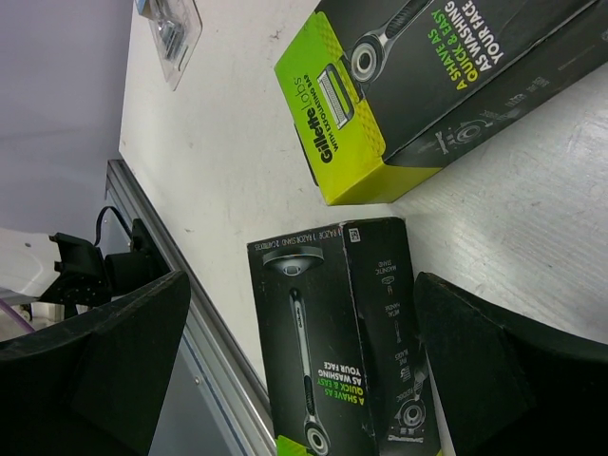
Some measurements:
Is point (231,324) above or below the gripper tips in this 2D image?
below
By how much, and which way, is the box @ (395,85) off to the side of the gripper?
1.7 in to the right
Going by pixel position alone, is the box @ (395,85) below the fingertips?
no
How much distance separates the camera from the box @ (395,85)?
6.4 in
